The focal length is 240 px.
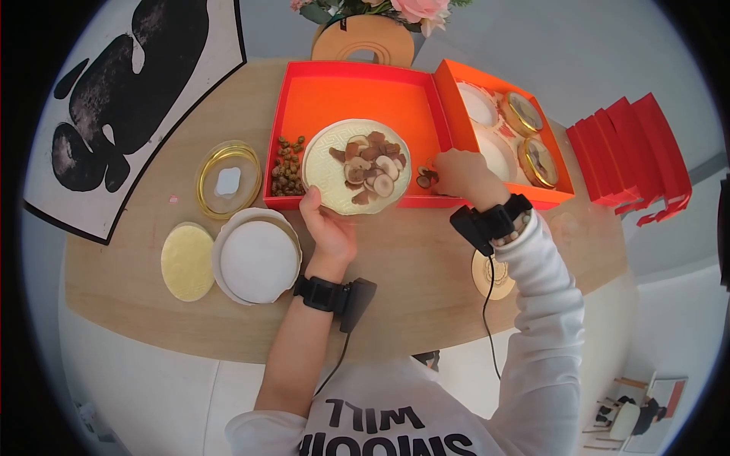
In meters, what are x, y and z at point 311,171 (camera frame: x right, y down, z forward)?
(-0.071, -0.062, 0.230)

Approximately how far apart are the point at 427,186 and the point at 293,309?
267mm

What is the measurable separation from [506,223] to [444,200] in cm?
15.7

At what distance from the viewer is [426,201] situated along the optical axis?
36.3 cm

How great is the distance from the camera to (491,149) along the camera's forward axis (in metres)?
0.390

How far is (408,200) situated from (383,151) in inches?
4.94

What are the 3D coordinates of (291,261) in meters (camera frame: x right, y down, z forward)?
(-0.109, 0.037, 0.277)

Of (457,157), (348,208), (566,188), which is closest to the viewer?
(348,208)

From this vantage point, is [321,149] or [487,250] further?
[487,250]

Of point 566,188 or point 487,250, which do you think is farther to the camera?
point 566,188

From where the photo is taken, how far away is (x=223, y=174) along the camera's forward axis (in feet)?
0.954

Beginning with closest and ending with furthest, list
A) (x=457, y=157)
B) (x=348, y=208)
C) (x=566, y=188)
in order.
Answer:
(x=348, y=208)
(x=457, y=157)
(x=566, y=188)

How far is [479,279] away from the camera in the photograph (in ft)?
1.176

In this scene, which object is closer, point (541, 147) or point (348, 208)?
point (348, 208)

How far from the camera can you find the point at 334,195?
227 millimetres

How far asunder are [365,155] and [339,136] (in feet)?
0.130

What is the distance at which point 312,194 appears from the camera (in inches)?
8.26

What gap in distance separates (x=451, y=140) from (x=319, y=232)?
26.6 centimetres

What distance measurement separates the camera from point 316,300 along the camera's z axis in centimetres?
24.5

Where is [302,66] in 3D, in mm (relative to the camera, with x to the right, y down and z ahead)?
(-143, -305, 336)

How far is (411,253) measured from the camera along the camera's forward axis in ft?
1.117

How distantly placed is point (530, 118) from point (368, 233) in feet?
1.470

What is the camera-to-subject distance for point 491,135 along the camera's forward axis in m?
0.385
